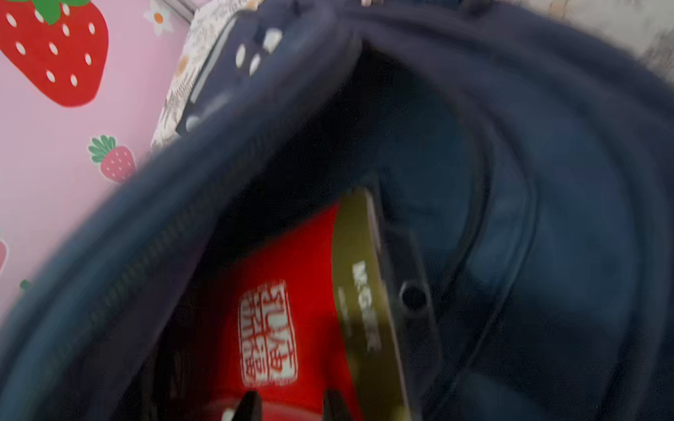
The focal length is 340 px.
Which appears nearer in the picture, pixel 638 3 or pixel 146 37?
pixel 638 3

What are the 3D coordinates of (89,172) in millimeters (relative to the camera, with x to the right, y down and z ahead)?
(-439, -64, 541)

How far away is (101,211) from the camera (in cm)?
5.9

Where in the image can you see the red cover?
[285, 259]

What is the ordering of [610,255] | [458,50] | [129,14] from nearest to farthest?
[610,255] < [458,50] < [129,14]

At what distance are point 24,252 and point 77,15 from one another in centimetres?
37.8

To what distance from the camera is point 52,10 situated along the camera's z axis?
491mm

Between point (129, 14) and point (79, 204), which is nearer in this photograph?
point (79, 204)

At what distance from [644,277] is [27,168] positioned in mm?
685

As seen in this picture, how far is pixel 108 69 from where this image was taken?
1.838 feet

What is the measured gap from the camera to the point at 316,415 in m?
0.105

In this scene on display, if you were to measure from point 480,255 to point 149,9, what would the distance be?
74.6 cm

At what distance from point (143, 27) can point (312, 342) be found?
718 mm

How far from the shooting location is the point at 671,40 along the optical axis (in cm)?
20.5

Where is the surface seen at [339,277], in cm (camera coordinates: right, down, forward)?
(0.0, 2.2, 11.5)

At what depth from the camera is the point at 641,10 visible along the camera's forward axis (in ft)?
0.713

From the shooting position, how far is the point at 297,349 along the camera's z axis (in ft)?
0.380

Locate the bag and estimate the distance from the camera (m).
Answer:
(596, 290), 0.110 m

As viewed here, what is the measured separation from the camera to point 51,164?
1.630 ft
